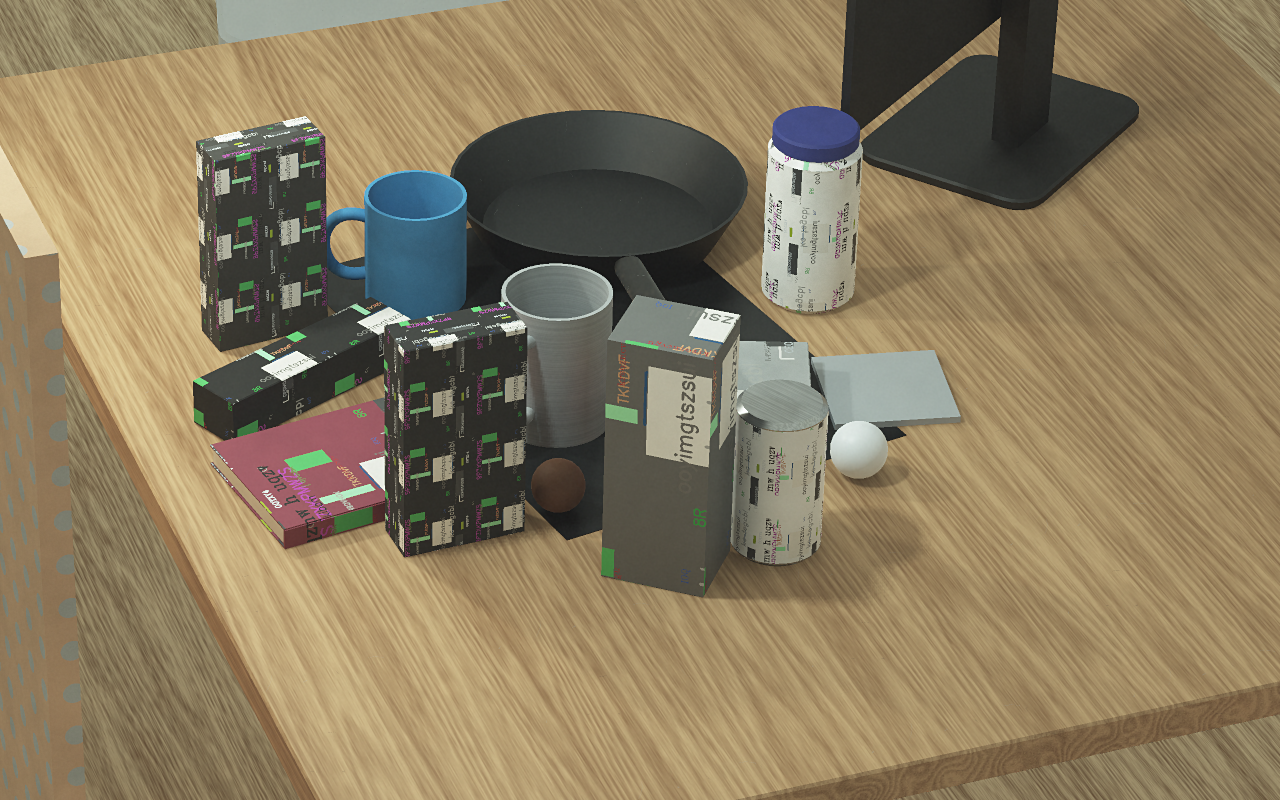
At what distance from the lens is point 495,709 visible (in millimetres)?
3042

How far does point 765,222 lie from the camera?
11.419ft

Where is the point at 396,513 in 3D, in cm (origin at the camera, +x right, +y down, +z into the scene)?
(-17.5, 8.1, 319.0)

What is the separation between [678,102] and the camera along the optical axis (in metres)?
3.786

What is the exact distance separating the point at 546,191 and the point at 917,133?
0.326m

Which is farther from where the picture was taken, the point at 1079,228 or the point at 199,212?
the point at 1079,228

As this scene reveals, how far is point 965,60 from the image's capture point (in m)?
3.843

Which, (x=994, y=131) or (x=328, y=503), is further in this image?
(x=994, y=131)

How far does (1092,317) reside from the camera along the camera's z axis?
3503mm

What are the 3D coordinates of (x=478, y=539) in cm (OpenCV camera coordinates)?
(-11.7, 10.1, 321.3)

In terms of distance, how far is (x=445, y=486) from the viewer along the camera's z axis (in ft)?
10.421

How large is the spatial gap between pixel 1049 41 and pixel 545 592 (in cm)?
80.4

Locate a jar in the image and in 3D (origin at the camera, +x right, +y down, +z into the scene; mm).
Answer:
[812, 210], at (133, -146, 3440)

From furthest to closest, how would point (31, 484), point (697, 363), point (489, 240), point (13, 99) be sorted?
point (13, 99), point (489, 240), point (697, 363), point (31, 484)

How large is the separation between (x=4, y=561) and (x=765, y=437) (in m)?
0.619

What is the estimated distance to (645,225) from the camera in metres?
3.598

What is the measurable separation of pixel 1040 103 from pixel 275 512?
0.857 metres

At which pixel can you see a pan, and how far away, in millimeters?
(601, 194), 3639 millimeters

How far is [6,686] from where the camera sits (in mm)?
2825
